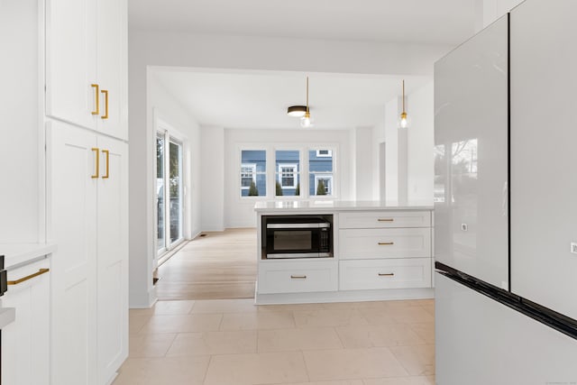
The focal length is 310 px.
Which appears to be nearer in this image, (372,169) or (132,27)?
(132,27)

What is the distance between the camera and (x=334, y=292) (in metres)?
3.07

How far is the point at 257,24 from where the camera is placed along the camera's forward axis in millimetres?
2793

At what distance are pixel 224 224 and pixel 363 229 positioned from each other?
5259 millimetres

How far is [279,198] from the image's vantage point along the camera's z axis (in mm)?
8094

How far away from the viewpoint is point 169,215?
540 centimetres

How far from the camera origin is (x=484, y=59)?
1.28m

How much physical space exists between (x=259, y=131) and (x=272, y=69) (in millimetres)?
5032

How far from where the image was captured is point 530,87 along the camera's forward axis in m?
1.08

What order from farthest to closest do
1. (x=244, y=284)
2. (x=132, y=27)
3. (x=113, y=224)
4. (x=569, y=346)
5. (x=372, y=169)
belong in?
(x=372, y=169) → (x=244, y=284) → (x=132, y=27) → (x=113, y=224) → (x=569, y=346)

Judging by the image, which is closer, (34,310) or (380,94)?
(34,310)

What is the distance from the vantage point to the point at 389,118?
538 cm

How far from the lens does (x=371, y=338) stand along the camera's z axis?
2.32 m

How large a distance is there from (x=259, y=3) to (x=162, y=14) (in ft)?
2.80

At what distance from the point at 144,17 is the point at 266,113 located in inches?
146

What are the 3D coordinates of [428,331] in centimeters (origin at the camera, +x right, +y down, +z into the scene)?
(110, 109, 244)

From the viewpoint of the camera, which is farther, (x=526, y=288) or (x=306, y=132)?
(x=306, y=132)

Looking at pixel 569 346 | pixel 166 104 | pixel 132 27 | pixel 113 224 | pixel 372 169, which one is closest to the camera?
pixel 569 346

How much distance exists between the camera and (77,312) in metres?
1.34

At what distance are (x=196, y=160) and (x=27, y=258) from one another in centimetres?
619

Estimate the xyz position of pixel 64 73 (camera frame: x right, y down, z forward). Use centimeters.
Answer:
(-90, -48, 124)

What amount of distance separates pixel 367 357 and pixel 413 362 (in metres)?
0.29

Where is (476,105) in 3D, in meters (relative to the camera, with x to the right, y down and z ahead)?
(0.81, -0.38, 1.33)
